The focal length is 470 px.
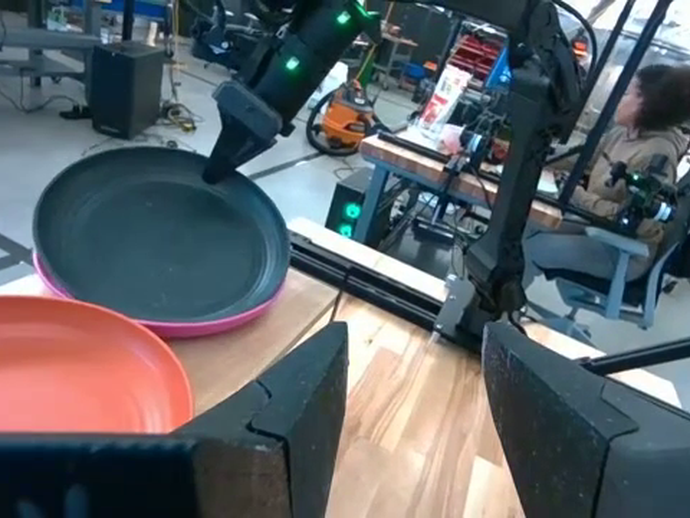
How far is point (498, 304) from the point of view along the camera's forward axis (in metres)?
0.674

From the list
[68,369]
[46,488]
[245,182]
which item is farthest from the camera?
[245,182]

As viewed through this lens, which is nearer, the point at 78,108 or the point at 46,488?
the point at 46,488

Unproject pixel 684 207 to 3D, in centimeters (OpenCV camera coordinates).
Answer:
(127.5, -19.2, 164.4)

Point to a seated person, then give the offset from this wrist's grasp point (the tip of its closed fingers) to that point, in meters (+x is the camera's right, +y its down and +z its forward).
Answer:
(611, 160), offset (0.998, -0.396, 1.590)

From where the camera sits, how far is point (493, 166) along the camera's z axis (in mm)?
1820

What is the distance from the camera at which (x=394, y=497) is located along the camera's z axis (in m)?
0.463

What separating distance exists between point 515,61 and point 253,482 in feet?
1.896

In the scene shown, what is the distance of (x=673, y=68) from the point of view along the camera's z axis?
4.974ft

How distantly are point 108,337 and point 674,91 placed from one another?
6.091 ft

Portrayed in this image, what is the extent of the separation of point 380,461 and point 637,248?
1680 millimetres

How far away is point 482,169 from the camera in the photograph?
177.8 centimetres

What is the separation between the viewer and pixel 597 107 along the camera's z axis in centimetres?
156.2

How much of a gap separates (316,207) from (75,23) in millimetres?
2332

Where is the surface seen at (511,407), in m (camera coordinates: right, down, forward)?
(0.031, 0.028, 0.086)

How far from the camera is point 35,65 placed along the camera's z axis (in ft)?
11.451

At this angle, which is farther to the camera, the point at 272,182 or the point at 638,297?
the point at 272,182

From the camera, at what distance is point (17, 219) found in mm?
2246
